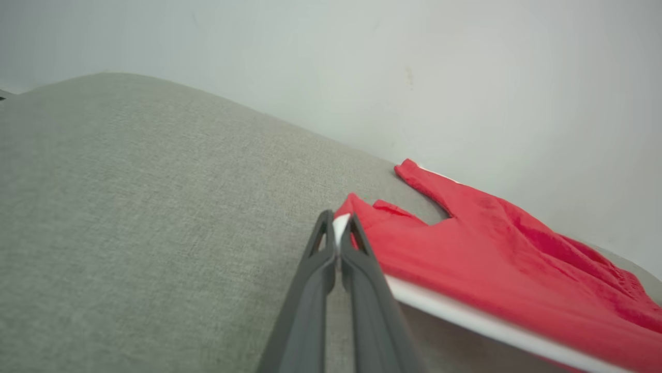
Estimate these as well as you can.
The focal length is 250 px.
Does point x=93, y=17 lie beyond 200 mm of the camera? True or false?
True.

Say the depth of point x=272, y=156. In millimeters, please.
238 mm.

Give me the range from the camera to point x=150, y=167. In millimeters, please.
182 mm.

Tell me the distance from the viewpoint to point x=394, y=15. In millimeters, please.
452 mm.

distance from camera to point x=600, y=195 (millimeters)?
665 mm.

